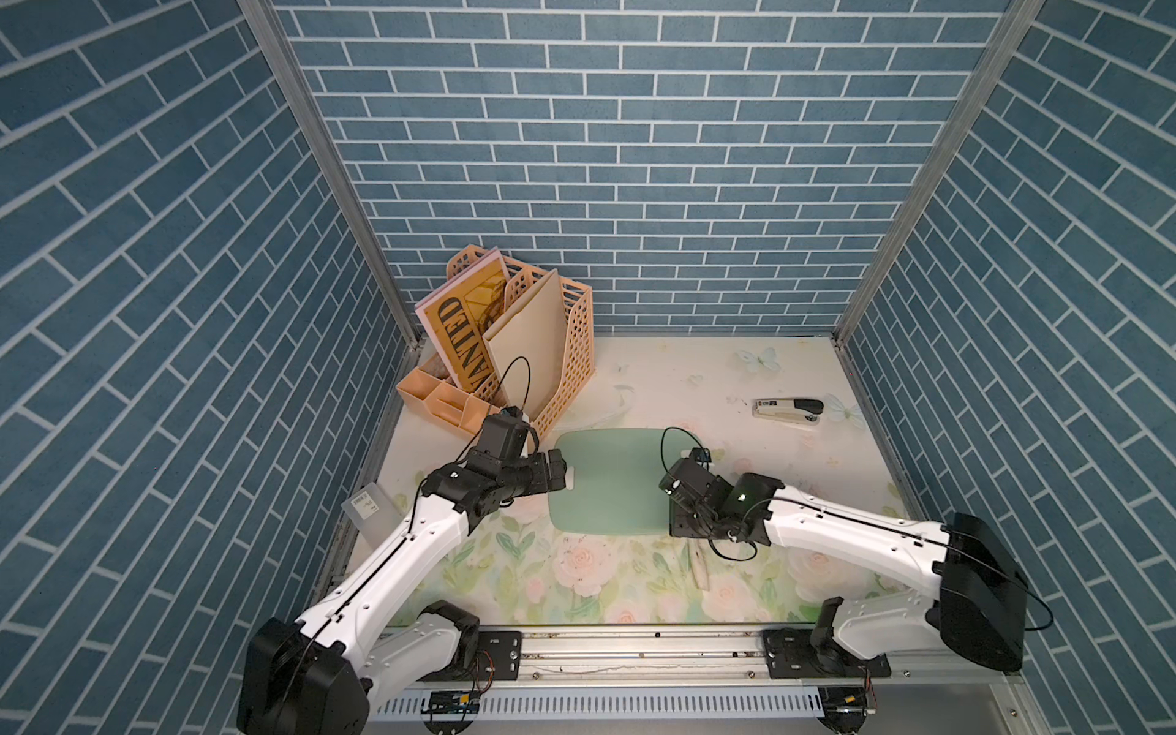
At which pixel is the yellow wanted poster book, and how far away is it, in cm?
(456, 314), 92.4 cm
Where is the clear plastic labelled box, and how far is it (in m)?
(363, 510), 0.886 m
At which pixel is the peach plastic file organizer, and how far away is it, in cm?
(470, 255), 104.8 cm
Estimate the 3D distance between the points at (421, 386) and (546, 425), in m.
0.321
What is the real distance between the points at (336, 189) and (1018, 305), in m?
1.264
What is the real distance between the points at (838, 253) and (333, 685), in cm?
117.9
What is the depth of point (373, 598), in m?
0.439
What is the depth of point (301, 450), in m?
0.819
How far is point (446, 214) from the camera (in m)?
0.991
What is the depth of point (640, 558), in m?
0.860
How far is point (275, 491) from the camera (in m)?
0.757
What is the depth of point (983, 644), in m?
0.428
